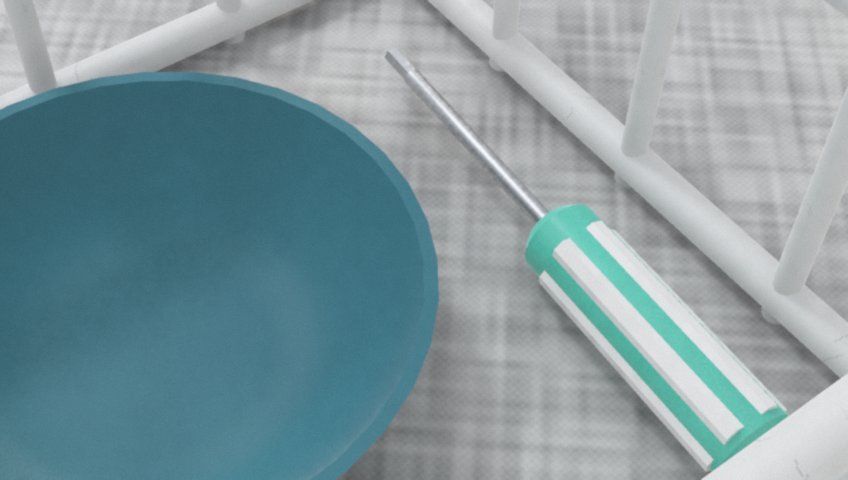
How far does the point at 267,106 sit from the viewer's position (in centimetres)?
29.3

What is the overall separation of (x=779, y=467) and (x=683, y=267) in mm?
142

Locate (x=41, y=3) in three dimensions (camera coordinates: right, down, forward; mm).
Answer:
(-107, -66, 354)

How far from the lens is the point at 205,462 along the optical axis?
26.0cm

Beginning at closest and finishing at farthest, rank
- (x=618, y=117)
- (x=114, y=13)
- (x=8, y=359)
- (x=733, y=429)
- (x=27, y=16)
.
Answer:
(x=733, y=429) < (x=8, y=359) < (x=27, y=16) < (x=618, y=117) < (x=114, y=13)

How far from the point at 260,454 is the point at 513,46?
0.131 metres

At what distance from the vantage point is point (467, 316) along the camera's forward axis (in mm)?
290

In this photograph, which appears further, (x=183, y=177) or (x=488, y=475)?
(x=183, y=177)

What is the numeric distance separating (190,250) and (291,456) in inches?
2.52

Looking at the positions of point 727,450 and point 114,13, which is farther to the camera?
point 114,13

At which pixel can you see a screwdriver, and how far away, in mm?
(628, 311), 267 mm

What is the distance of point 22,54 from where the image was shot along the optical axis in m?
0.306

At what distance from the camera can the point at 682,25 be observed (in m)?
0.353

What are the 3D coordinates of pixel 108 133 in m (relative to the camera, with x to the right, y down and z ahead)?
(-0.074, -0.025, 0.296)

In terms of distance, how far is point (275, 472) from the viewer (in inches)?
9.90

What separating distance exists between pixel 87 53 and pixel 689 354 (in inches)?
7.18

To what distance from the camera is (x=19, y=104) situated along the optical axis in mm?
288

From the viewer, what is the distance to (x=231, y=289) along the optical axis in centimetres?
28.8
